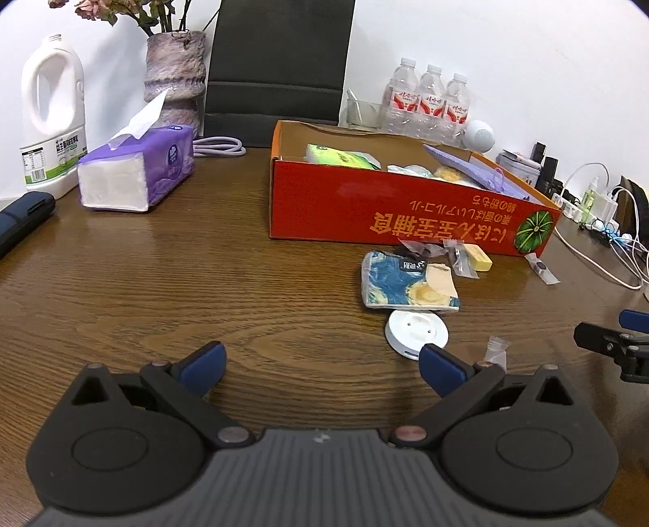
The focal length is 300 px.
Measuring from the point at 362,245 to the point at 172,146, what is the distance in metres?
0.244

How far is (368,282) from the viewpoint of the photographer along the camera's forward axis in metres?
0.201

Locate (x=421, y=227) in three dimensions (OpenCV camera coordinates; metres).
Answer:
(0.090, -0.041, 0.268)

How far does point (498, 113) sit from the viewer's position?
0.602 m

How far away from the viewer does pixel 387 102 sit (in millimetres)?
571

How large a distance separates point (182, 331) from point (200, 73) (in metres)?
0.551

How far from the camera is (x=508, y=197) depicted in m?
0.254

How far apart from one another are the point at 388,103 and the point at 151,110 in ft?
1.569

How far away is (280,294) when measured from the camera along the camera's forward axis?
0.205m

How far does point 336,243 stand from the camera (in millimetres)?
271

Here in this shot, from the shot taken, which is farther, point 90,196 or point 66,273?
point 90,196

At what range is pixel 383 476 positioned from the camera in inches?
1.83

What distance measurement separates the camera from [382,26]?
49.2 cm

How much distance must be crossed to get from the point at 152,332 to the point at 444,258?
251 mm

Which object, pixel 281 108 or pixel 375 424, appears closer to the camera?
pixel 375 424

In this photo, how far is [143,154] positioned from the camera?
241 millimetres

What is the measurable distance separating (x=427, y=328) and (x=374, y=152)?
1.116ft

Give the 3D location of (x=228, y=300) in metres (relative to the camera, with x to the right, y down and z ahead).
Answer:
(-0.063, 0.019, 0.195)

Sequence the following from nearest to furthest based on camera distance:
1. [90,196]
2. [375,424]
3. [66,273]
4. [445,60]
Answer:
[375,424], [66,273], [90,196], [445,60]

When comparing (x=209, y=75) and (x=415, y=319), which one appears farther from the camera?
(x=209, y=75)

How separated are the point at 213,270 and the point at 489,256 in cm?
27.5

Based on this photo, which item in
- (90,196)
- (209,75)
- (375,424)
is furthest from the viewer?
(209,75)

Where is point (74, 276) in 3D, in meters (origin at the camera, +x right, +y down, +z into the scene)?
(-0.204, 0.004, 0.185)
